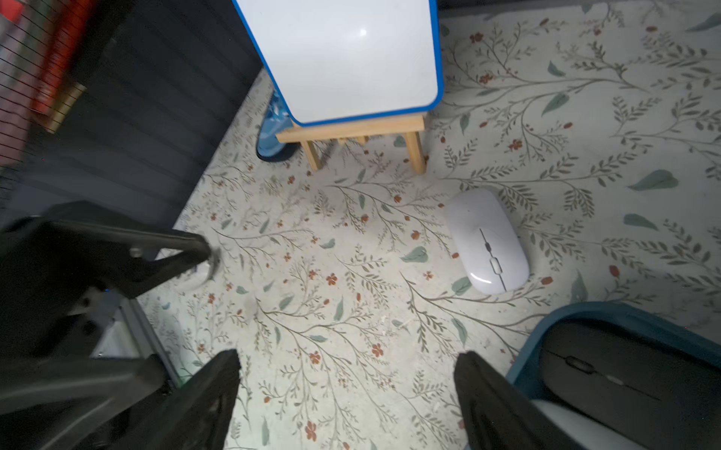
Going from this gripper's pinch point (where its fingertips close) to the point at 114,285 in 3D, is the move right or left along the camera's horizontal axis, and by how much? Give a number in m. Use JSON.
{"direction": "left", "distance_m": 0.151}

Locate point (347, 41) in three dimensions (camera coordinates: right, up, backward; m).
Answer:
(-0.002, 0.168, -0.253)

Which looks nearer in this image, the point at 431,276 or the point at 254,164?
the point at 431,276

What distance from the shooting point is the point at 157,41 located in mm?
500

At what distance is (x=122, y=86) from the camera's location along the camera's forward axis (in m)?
0.482

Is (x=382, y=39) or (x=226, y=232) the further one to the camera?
(x=226, y=232)

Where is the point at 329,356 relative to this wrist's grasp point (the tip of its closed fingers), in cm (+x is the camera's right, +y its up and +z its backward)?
(-2.7, -11.2, -23.0)

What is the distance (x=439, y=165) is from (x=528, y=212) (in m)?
0.115

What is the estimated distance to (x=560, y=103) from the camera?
28.9 centimetres

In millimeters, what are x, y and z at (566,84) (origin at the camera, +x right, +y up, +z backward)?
(252, 147, -291)

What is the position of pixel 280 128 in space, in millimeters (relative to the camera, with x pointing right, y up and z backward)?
(-129, 162, -474)

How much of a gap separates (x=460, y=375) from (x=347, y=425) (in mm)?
259

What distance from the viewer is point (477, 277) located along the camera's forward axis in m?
0.269

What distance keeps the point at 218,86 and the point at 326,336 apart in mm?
594

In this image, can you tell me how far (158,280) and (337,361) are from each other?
0.227 meters

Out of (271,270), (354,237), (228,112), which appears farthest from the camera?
(228,112)

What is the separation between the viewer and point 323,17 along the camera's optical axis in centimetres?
24.7

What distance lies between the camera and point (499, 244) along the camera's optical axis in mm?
263

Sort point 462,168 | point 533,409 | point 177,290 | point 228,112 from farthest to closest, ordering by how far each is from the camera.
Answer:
point 228,112
point 177,290
point 462,168
point 533,409

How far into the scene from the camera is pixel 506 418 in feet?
0.218

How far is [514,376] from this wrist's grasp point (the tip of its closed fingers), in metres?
0.159

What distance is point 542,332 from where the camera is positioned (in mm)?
185

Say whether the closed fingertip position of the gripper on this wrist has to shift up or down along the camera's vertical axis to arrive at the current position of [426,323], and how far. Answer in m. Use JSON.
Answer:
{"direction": "down", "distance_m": 0.057}

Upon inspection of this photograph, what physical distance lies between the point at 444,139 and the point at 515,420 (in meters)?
0.332

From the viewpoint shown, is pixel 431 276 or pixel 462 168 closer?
pixel 431 276

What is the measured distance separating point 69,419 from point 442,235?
1.013 feet

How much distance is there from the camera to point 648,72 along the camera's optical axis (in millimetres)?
258
